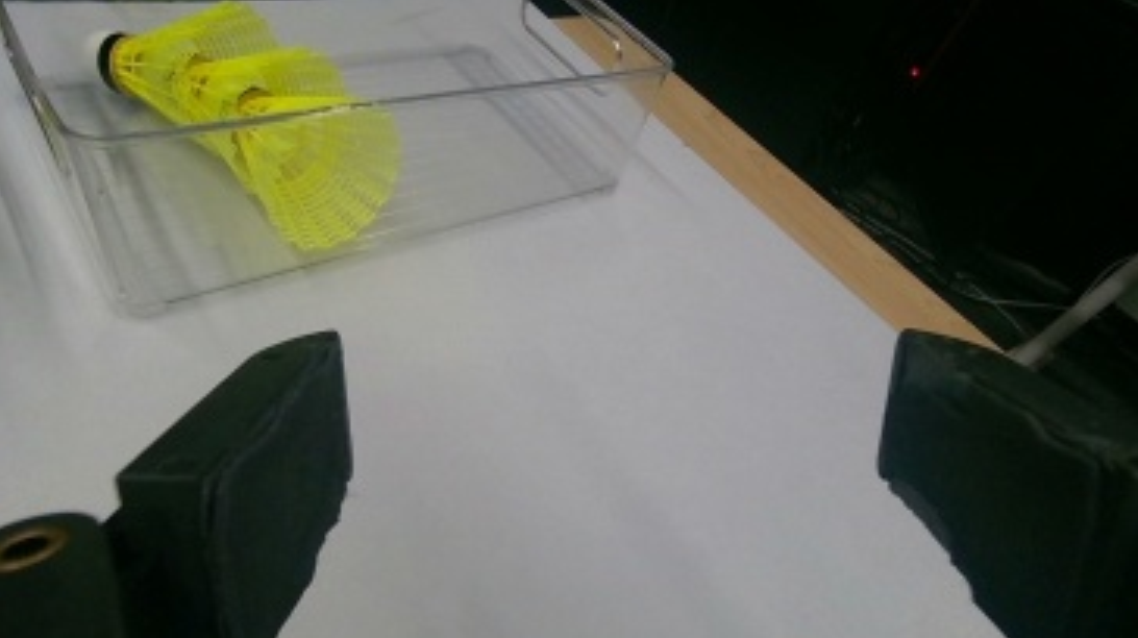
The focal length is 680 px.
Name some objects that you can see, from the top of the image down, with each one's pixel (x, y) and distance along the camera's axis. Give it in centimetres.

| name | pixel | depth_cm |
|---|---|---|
| yellow shuttlecock | [145, 67] | 28.8 |
| yellow shuttlecock | [323, 164] | 24.8 |

